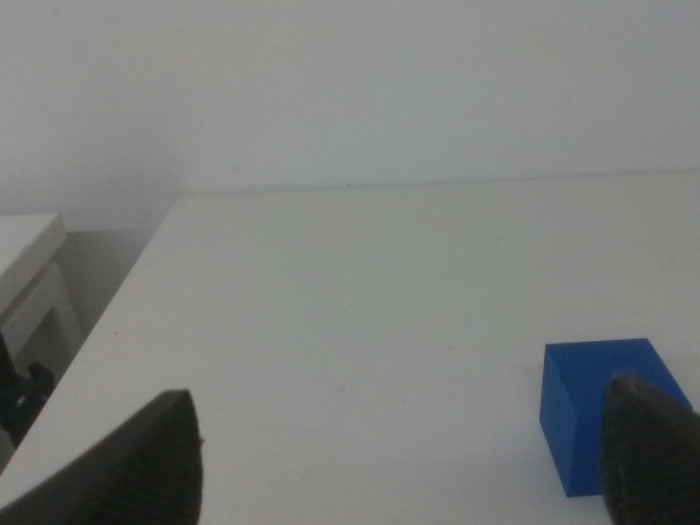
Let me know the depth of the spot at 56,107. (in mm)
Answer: 629
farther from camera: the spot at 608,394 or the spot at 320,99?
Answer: spot at 320,99
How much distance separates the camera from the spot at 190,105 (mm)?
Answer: 619
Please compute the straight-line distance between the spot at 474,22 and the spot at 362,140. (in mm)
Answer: 145
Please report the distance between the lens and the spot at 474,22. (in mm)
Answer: 563
